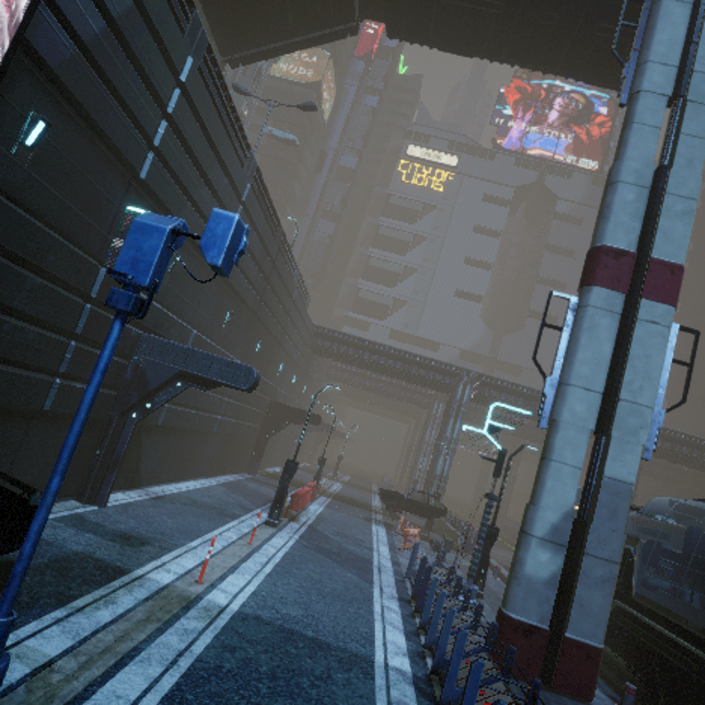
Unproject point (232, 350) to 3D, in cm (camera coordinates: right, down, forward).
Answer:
(-561, -6, 2240)

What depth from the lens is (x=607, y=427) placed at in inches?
435

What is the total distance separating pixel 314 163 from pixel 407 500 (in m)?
65.1

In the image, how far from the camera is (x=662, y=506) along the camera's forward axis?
174 feet

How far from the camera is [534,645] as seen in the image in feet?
33.7

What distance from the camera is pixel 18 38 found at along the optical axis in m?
7.35

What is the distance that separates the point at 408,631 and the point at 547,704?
10.1 ft

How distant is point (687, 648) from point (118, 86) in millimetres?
16631

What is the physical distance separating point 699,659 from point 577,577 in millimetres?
2486

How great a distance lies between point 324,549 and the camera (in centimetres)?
1663

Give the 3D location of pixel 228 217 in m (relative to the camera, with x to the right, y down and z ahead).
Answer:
(-1.19, -1.27, 4.61)

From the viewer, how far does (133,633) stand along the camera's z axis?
711cm

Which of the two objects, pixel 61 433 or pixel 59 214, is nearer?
pixel 59 214

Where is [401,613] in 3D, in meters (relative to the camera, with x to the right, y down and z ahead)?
(1.24, 6.74, 12.22)

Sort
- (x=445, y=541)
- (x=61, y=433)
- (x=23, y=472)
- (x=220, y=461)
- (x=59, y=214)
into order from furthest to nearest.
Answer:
(x=220, y=461) → (x=445, y=541) → (x=61, y=433) → (x=23, y=472) → (x=59, y=214)

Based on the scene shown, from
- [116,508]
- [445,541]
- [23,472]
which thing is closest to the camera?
[23,472]

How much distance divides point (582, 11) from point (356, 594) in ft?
66.6

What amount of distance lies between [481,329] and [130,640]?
77639 mm

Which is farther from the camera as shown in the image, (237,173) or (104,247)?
(237,173)

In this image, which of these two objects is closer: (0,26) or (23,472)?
(0,26)

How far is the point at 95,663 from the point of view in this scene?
608cm

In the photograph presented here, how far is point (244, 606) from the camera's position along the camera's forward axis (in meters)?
9.50

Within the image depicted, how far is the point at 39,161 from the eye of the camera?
9.10 metres
